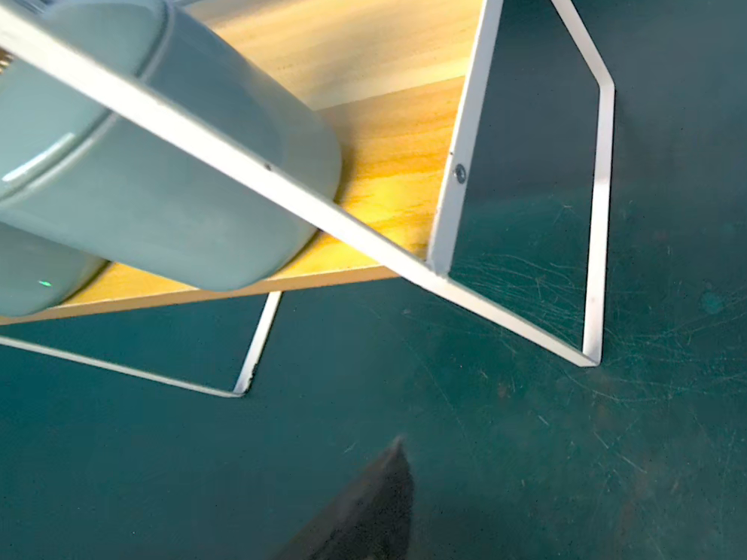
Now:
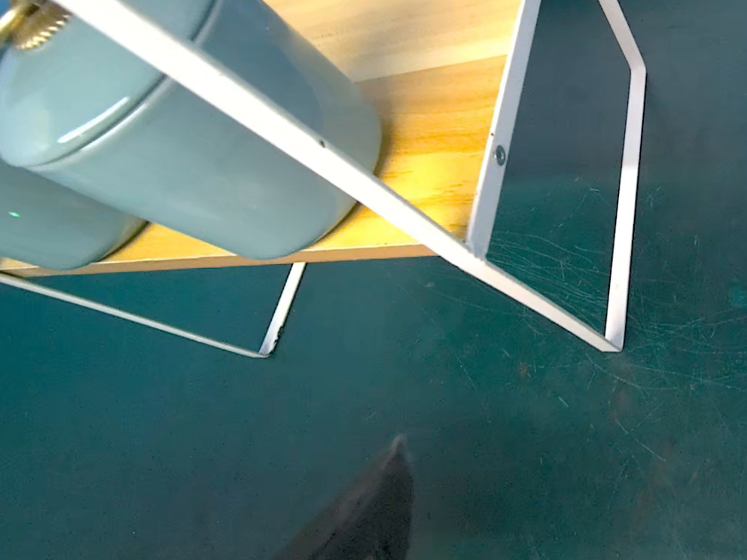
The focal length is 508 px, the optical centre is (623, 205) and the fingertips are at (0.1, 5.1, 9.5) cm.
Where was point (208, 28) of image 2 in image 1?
[155, 63]
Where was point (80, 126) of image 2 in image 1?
[24, 164]
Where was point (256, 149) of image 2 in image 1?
[209, 179]
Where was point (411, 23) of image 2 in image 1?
[372, 50]
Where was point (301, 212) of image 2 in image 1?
[261, 242]
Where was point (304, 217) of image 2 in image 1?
[265, 247]
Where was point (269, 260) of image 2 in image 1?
[231, 291]
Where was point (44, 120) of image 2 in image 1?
out of view
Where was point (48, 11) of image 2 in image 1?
out of view
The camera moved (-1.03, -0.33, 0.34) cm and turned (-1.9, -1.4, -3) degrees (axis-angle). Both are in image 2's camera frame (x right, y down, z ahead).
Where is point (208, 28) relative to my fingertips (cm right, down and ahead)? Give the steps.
In image 1: (155, 63)
Lens distortion: small
Corrected for the turn = (155, 63) rotated by (1.9, 1.4, 3) degrees = (181, 24)
Disparity in x = 181 - 208 = -27 px
Pixels from centre = 181 - 623 = -442 px
Depth = (focal length * move right - pixels from centre * move ahead) / disparity = (508 * (-1.03) - (-442) * 0.34) / (-27) = (-523.24 - (-150.28)) / (-27) = -372.96 / (-27) = 13.8 cm
Right of the camera ~ -11.4 cm
Down from the camera ~ -4.5 cm
Offset = (right, down, depth) - fingertips = (-11.4, -4.5, 13.8) - (0.1, 5.1, 9.5) = (-11.5, -9.6, 4.3) cm
Between the fingers? no
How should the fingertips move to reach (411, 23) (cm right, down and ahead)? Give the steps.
In image 1: (372, 50)
Lens distortion: small
Corrected for the turn = (372, 50) rotated by (1.9, 1.4, 3) degrees = (393, 21)
Disparity in x = 393 - 411 = -18 px
Pixels from centre = 393 - 623 = -230 px
Depth = (focal length * move right - pixels from centre * move ahead) / disparity = (508 * (-1.03) - (-230) * 0.34) / (-18) = (-523.24 - (-78.2)) / (-18) = -445.04 / (-18) = 24.7 cm
Right of the camera ~ -10.4 cm
Down from the camera ~ -8.2 cm
Offset = (right, down, depth) - fingertips = (-10.4, -8.2, 24.7) - (0.1, 5.1, 9.5) = (-10.5, -13.3, 15.2) cm
Between the fingers? no
